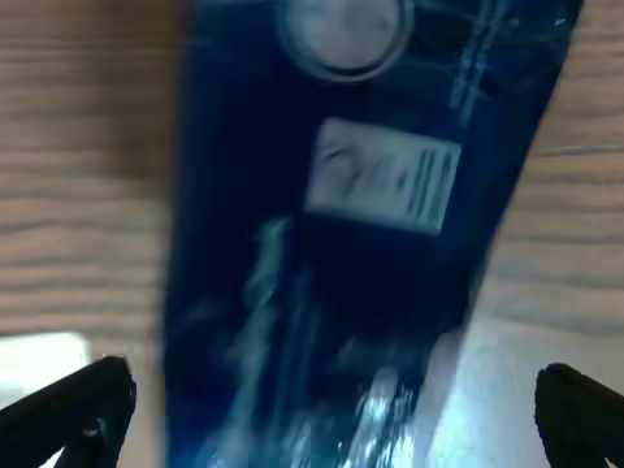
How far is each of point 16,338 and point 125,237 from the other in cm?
6.0

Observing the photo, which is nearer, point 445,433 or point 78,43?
point 78,43

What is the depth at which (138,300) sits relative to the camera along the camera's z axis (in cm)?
15.1

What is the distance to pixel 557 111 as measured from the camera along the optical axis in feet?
0.410

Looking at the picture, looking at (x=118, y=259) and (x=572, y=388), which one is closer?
(x=572, y=388)

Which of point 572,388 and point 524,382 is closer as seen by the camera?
point 572,388

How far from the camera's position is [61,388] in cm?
7.8

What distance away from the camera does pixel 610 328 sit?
149mm

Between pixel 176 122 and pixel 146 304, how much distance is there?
0.213 ft

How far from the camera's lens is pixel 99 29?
123 mm

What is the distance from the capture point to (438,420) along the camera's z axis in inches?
6.42

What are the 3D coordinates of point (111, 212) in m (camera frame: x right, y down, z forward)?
(-0.065, -0.007, 0.141)

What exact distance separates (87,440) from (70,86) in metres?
0.099

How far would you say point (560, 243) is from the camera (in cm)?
13.9

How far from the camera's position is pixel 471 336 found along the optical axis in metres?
0.152

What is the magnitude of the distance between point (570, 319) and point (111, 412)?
0.486 ft

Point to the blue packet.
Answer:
(345, 195)

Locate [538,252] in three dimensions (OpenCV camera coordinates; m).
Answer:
(0.078, 0.006, 0.140)
